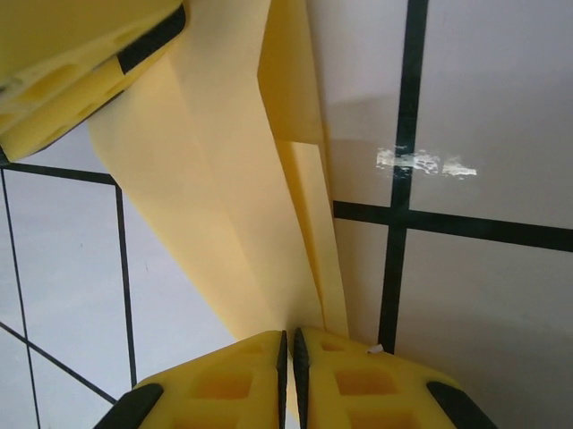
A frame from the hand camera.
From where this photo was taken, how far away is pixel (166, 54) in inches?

Around 3.8 in

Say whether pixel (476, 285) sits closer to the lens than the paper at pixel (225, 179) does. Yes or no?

Yes

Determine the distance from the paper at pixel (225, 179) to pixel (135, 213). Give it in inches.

Around 1.9 in

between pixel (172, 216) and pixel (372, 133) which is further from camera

Pixel (172, 216)

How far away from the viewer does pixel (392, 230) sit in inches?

Around 3.0 in

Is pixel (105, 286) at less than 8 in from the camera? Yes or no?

Yes

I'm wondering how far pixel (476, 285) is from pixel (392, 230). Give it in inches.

Around 0.8 in

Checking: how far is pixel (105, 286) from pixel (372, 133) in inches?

Around 4.9 in

